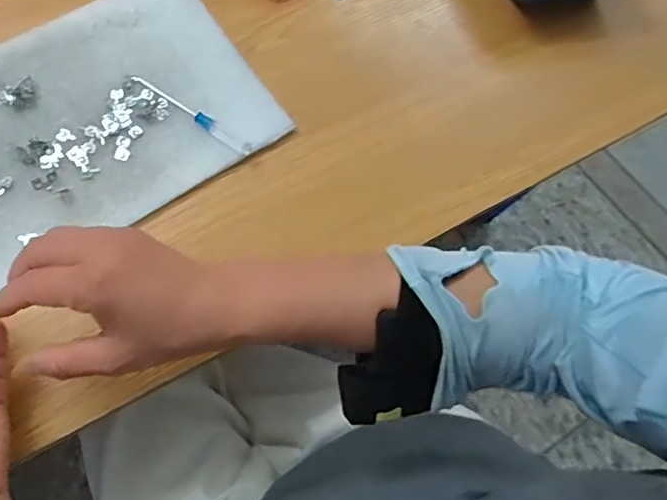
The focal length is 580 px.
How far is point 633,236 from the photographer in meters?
1.295

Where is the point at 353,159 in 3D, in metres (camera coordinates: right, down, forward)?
(0.014, -0.075, 0.473)

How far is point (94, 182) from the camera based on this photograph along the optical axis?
417mm

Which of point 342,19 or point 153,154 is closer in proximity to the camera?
point 153,154

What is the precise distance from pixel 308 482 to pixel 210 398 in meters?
0.140

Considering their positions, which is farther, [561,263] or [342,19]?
[342,19]

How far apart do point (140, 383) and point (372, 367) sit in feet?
0.515

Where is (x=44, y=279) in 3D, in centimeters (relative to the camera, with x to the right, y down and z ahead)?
(-15.2, 1.6, 28.8)

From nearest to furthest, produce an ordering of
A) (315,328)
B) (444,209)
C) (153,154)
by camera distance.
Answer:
(315,328) < (153,154) < (444,209)

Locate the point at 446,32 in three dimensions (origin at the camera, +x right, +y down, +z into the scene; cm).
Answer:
(10.2, -20.3, 54.3)

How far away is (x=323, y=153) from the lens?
1.540ft

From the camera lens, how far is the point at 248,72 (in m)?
0.474

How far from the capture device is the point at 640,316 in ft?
1.021

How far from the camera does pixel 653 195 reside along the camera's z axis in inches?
52.05

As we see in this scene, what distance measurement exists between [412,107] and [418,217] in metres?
0.098

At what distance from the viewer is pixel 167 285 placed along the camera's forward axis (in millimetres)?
305

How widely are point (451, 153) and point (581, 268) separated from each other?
18.8 cm

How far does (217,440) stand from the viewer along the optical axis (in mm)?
521

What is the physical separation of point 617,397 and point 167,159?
31.4 centimetres

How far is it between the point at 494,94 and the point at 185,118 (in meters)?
0.271

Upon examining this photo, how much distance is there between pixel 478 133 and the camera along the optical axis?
20.08 inches

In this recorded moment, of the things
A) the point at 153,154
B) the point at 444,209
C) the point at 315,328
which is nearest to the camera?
the point at 315,328

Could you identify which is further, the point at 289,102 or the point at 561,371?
the point at 289,102
